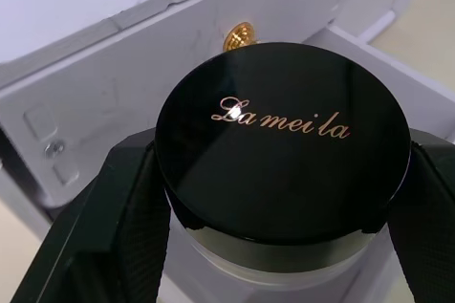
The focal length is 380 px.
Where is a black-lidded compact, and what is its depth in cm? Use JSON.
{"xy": [283, 156], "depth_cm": 7.4}
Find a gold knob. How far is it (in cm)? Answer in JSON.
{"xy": [241, 36], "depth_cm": 13.0}
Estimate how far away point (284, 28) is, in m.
0.155
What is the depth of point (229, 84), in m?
0.086
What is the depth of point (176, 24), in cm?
10.5
